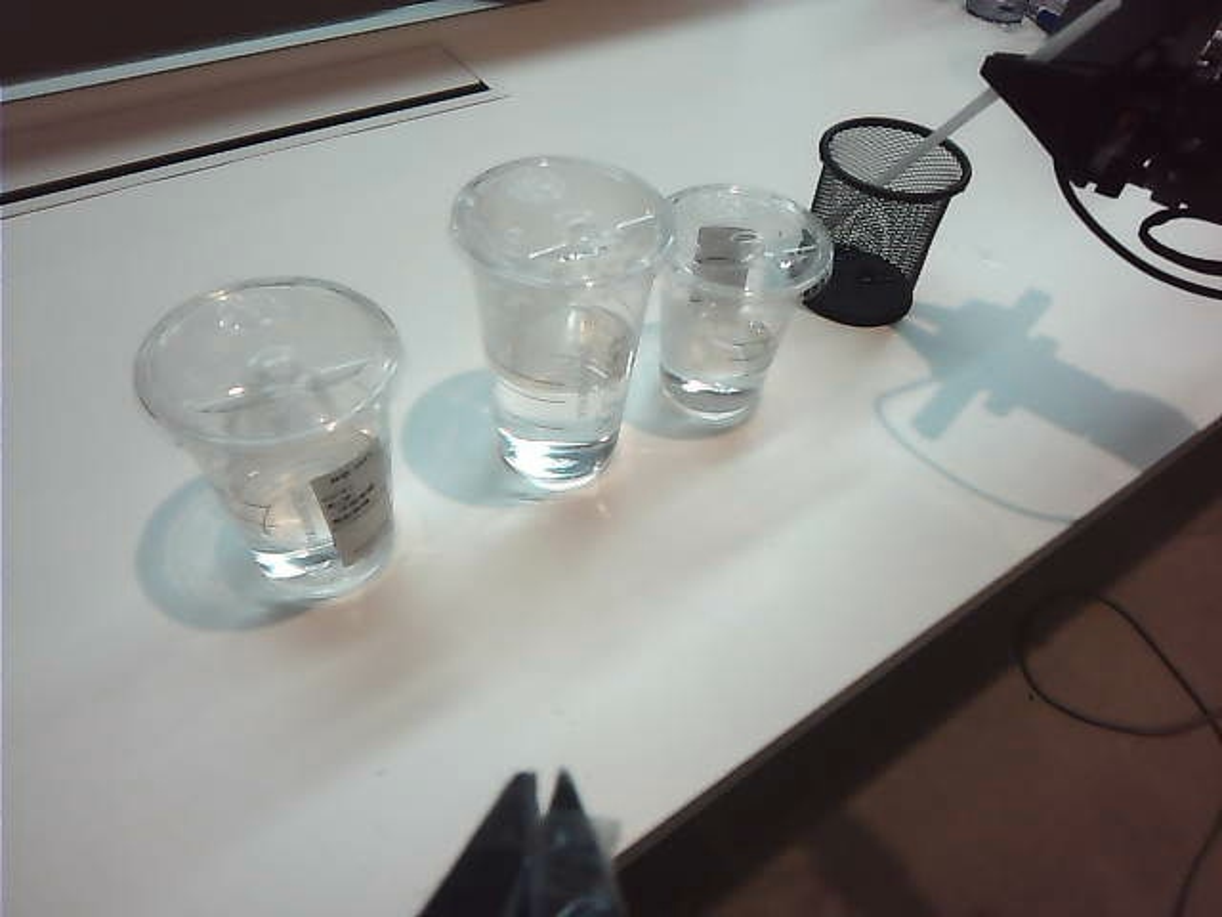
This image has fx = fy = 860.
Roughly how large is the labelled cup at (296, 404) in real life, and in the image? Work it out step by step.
True span ~ 13.2 cm
Edges: (216, 291), (392, 540)
Span in pixels = sqrt((392 - 216)**2 + (540 - 291)**2) = 305 px
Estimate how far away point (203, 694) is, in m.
0.367
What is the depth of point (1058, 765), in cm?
117.4
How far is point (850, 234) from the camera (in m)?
0.547
